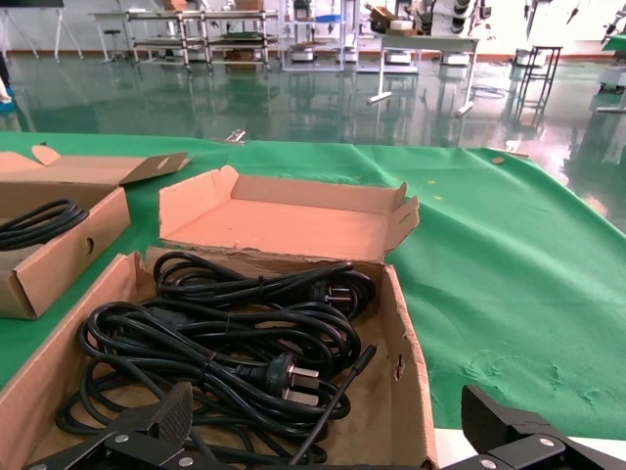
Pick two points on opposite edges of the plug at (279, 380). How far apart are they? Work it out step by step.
Physical size: about 2.7 cm
Edge pixels: (272, 394), (292, 356)
Size in the image = sqrt((292 - 272)^2 + (394 - 356)^2) = 43 px
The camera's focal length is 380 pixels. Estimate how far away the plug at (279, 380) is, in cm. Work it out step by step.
Depth = focal length * physical size / size in the image = 380 * 2.7 / 43 = 23.9 cm
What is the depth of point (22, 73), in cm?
473.1
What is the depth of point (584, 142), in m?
2.72
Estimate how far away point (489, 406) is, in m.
0.12
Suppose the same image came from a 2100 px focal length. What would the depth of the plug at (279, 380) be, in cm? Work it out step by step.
Depth = focal length * physical size / size in the image = 2100 * 2.7 / 43 = 131.9 cm
